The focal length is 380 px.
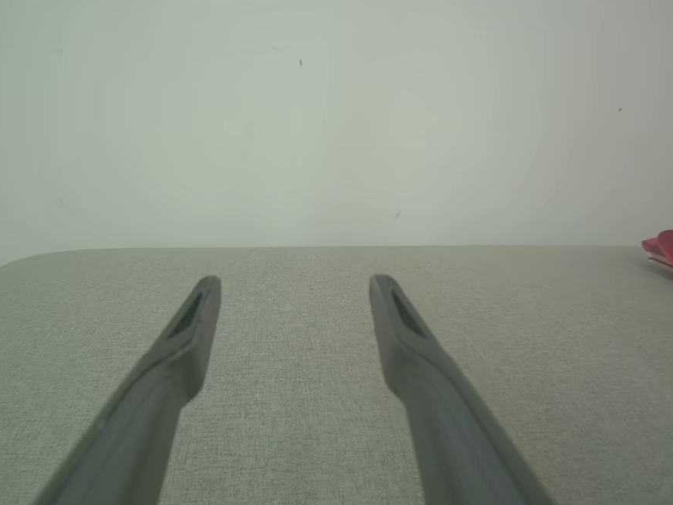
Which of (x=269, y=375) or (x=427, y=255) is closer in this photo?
(x=269, y=375)

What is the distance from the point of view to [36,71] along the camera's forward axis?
53.2 cm

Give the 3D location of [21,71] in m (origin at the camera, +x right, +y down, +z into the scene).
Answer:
(-0.488, -0.286, 0.527)

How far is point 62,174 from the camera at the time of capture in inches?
23.15

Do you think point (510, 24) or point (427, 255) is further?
point (510, 24)

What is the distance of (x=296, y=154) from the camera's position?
64.5 centimetres

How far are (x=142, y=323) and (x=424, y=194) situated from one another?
539 mm

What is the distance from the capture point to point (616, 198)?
2.543 ft

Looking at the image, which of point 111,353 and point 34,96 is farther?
point 34,96

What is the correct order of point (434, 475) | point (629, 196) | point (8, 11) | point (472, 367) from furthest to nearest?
point (629, 196) > point (8, 11) > point (472, 367) > point (434, 475)

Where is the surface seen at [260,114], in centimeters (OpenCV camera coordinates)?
(-12.4, -22.5, 61.3)

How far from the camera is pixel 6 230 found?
60.1 cm

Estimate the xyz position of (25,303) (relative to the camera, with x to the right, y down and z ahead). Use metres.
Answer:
(-0.328, 0.052, 0.350)

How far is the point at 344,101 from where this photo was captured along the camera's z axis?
2.061ft

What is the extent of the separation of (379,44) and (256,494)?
626 millimetres

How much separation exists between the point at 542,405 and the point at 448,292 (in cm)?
15.3

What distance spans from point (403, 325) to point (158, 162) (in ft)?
2.072

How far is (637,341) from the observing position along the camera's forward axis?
35.7 cm

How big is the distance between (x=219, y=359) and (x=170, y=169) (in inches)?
17.49

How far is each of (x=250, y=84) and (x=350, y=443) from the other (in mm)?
551

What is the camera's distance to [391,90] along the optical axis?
635 mm

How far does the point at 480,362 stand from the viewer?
0.310m

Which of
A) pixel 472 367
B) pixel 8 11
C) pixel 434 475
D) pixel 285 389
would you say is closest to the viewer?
pixel 434 475
